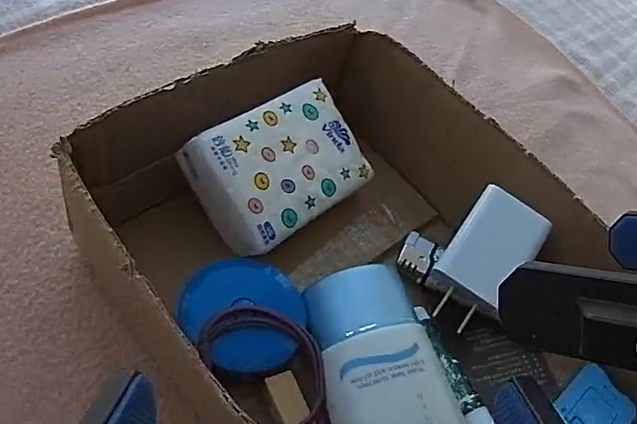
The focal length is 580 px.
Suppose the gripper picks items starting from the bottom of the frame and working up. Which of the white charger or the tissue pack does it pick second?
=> The tissue pack
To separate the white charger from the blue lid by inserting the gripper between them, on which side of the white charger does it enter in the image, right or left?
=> Left
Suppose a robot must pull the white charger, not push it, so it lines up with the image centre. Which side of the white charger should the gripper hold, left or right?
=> Left
